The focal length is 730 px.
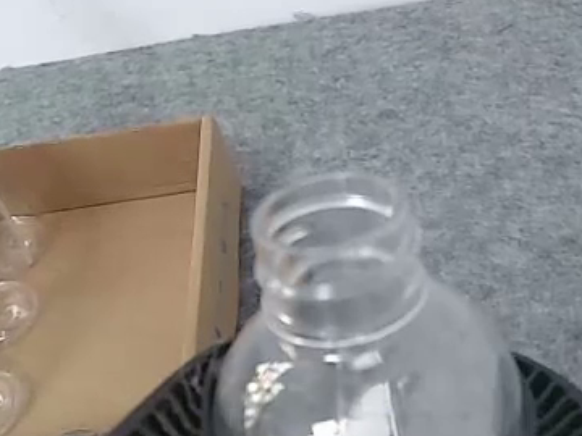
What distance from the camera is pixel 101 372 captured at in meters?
0.359

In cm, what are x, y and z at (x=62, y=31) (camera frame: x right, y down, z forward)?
(-15.5, -12.8, 52.8)

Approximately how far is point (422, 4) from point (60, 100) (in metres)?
0.254

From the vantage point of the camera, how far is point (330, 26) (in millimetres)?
504

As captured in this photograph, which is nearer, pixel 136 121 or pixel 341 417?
pixel 341 417

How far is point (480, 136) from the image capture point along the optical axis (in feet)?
1.344

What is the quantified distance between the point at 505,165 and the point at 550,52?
0.100 meters

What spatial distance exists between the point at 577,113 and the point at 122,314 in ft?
0.891

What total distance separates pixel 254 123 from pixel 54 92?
0.510ft

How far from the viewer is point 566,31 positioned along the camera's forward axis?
17.77 inches

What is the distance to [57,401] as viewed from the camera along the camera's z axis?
1.168ft

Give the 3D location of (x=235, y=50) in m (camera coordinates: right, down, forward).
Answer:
(-0.037, -0.114, 0.508)

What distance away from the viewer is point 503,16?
0.472m

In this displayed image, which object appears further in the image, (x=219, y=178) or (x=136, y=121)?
(x=136, y=121)

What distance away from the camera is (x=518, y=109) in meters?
0.417

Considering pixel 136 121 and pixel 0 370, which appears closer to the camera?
pixel 0 370

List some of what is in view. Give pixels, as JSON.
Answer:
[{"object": "uncapped bottle", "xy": [356, 322]}]

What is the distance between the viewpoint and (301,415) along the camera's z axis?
106 mm
